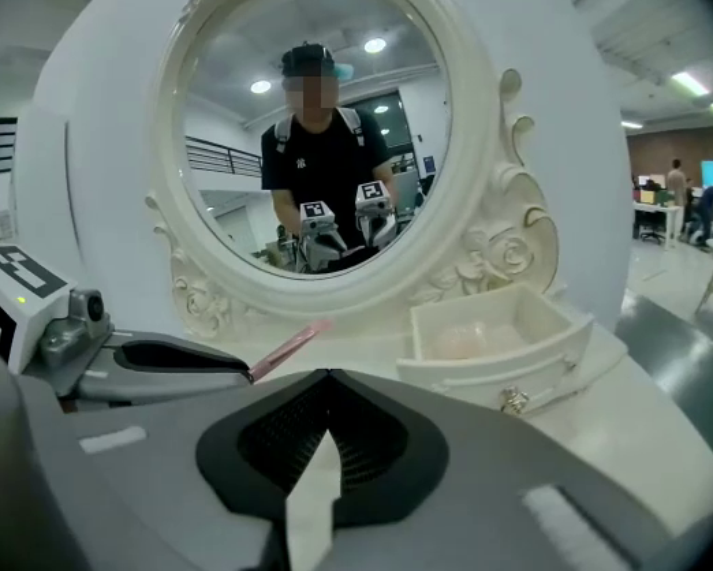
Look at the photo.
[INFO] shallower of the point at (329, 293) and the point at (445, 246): the point at (445, 246)
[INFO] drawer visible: yes
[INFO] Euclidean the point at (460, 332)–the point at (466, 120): 24.7cm
